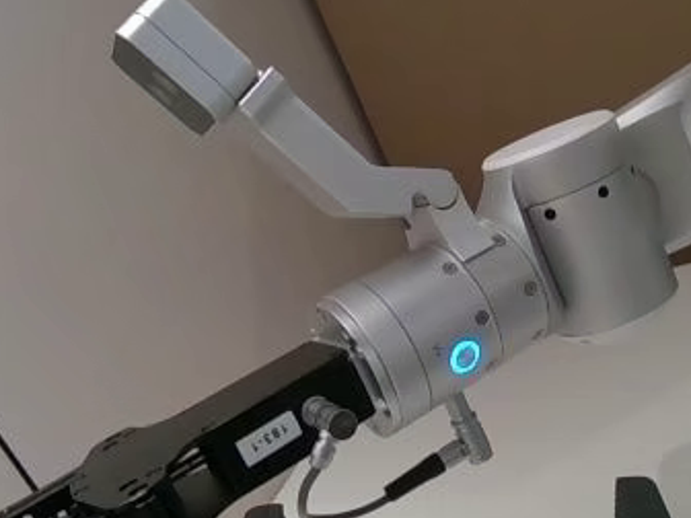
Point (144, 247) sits 61 centimetres from the camera.
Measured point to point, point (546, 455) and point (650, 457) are 7 centimetres apart.
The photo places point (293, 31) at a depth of 85 centimetres.
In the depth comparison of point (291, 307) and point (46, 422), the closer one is point (46, 422).
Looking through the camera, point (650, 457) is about 49 centimetres away.
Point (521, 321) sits 29 centimetres from the camera.
